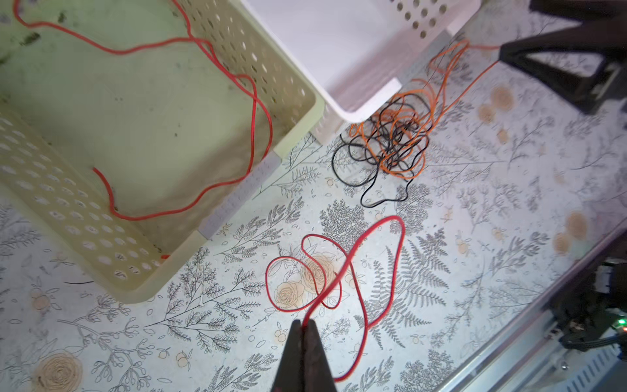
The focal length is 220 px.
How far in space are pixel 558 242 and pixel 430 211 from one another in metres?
0.20

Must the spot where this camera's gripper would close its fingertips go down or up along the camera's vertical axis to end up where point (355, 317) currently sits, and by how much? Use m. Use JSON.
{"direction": "down", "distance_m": 0.070}

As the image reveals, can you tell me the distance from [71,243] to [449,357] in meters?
0.39

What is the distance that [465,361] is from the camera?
269 millimetres

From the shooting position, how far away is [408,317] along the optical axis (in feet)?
0.86

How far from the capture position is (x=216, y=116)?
24.8 cm

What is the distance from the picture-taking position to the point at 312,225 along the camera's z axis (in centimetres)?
25.7

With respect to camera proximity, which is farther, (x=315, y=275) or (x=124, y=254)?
(x=315, y=275)

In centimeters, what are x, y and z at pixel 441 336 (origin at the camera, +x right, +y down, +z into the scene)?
(16.9, 15.1, 26.8)

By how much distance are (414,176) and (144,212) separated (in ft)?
1.04

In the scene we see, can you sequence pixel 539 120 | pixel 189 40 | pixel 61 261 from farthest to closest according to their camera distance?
pixel 539 120 → pixel 189 40 → pixel 61 261

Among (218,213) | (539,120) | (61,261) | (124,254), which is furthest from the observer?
(539,120)

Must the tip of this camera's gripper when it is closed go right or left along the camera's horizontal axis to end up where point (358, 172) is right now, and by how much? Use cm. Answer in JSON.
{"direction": "right", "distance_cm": 6.9}

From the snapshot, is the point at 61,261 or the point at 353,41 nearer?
the point at 61,261

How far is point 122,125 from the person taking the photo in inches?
9.12

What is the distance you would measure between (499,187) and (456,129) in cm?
9.7

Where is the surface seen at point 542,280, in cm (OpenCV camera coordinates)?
(32.8, 9.6, 29.9)

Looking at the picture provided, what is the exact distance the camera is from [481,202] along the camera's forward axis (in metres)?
0.30

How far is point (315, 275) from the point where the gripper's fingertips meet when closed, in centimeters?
16.0

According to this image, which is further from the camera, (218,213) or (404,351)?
(404,351)

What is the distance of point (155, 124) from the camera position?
0.24 meters

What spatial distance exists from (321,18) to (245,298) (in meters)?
0.34

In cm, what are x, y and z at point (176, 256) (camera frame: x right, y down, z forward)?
(-9.0, 3.3, 15.4)

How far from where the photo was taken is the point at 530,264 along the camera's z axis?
0.30m

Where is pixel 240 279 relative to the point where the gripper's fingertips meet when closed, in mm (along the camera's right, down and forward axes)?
(-69, 24, 144)

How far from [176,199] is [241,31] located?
0.17m

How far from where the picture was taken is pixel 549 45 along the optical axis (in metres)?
0.16
